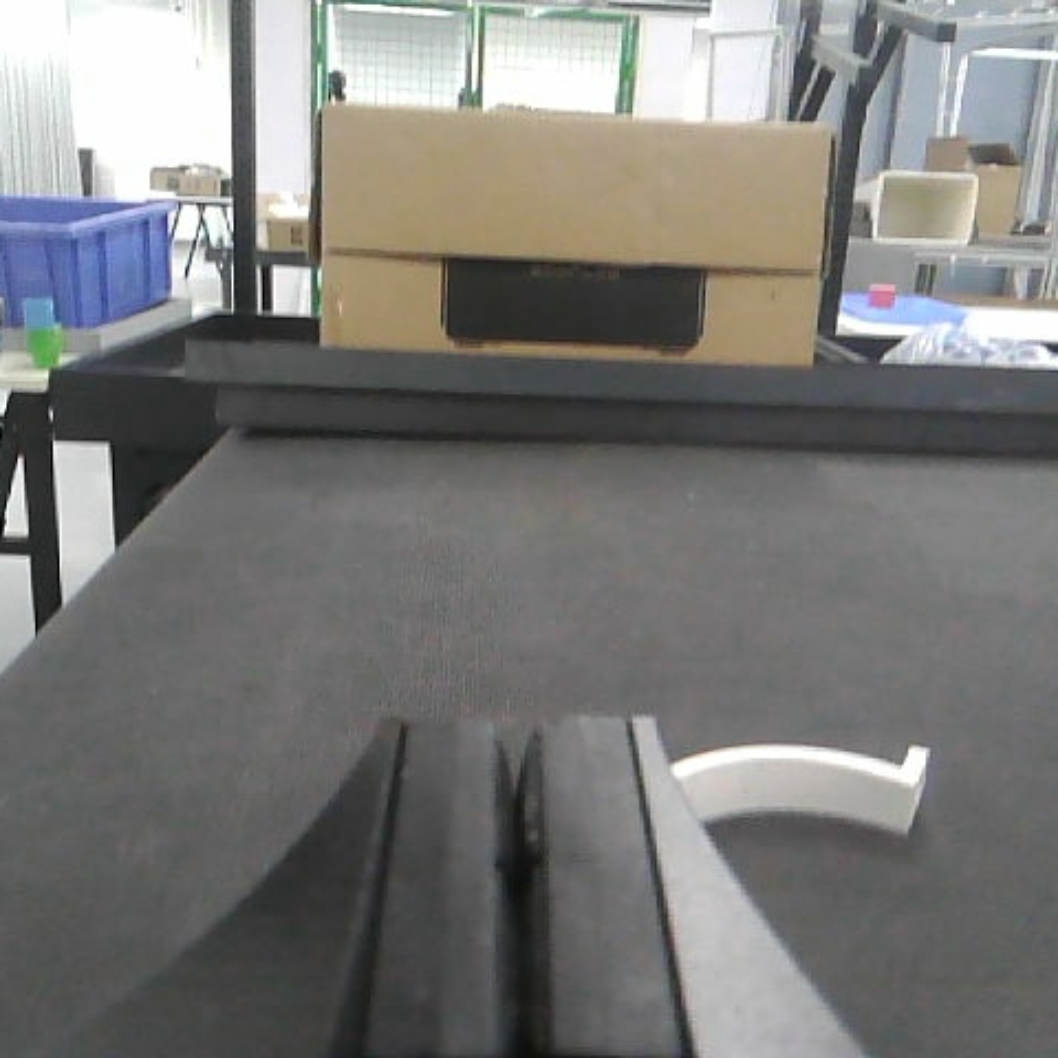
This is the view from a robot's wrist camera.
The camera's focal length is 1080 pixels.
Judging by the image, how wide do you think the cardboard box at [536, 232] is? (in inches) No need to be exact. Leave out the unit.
8
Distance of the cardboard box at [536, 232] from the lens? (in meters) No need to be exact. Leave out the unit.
0.97
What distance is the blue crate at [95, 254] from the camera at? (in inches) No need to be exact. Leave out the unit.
61
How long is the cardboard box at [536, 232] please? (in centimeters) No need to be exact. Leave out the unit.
45
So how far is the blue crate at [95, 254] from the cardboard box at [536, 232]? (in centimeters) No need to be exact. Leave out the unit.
84
